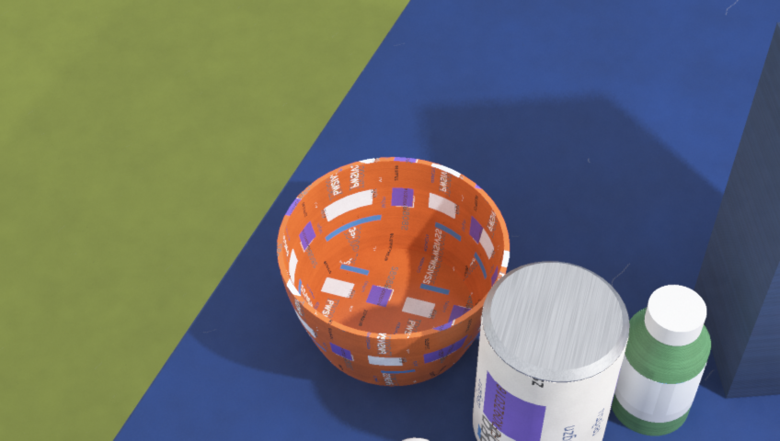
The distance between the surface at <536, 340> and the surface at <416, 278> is 0.167 m.
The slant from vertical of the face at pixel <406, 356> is 9°.
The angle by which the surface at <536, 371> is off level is 45°.
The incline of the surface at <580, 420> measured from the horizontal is 90°.
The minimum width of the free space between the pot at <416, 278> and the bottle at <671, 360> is 0.072 m.
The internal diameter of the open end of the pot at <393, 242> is 0.125 m.
